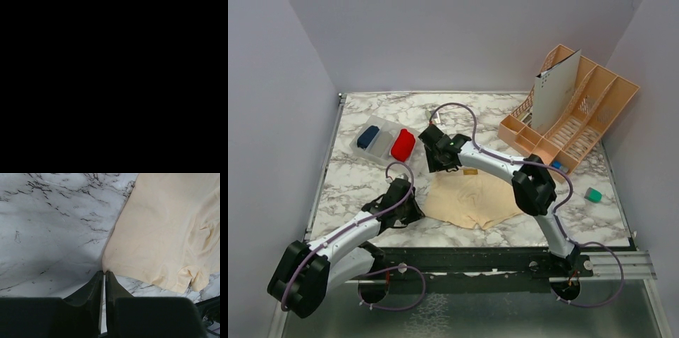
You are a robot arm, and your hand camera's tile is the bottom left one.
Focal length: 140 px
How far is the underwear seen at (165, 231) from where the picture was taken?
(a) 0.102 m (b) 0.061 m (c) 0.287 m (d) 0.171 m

d

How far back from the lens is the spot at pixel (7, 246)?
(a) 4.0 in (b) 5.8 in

a

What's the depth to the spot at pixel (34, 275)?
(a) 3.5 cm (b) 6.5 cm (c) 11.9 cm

c

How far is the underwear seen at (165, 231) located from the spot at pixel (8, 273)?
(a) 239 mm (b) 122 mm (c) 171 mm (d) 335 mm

c

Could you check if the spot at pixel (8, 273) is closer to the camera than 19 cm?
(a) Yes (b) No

a

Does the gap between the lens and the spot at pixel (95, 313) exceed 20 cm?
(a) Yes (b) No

b

